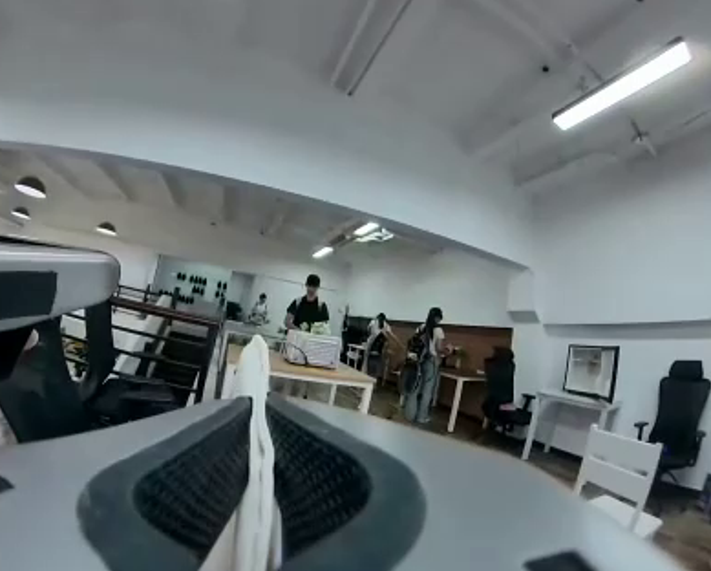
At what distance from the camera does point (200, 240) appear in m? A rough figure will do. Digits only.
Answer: 4.4
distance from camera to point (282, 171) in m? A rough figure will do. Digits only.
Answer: 2.0
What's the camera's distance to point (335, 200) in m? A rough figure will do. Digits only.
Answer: 2.2
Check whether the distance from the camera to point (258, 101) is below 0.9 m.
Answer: no
